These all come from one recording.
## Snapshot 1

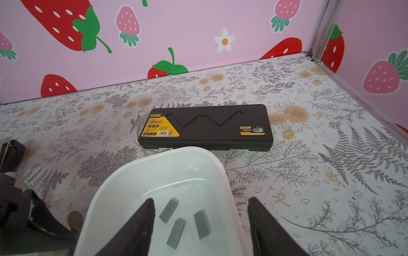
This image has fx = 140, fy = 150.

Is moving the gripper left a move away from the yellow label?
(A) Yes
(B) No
(B) No

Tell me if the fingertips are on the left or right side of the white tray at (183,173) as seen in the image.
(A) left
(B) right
(B) right

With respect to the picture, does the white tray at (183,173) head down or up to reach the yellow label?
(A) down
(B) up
(B) up

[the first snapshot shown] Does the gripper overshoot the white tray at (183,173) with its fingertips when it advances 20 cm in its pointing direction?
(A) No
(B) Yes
(B) Yes

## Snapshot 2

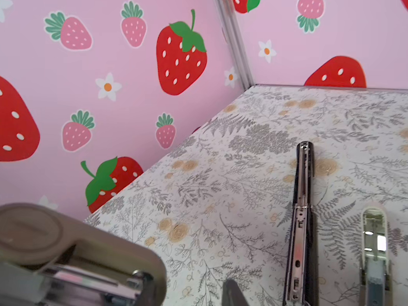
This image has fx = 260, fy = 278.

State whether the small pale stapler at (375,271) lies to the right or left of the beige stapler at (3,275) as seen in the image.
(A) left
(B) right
(B) right

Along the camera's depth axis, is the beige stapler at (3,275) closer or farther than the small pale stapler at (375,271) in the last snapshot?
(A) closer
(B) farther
(A) closer

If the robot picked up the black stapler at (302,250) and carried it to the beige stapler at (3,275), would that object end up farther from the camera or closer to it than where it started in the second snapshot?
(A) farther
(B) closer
(B) closer

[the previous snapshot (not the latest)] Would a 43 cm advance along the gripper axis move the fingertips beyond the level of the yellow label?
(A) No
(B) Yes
(B) Yes

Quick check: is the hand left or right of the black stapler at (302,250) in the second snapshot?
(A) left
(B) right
(A) left

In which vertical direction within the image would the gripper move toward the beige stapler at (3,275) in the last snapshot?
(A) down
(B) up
(B) up

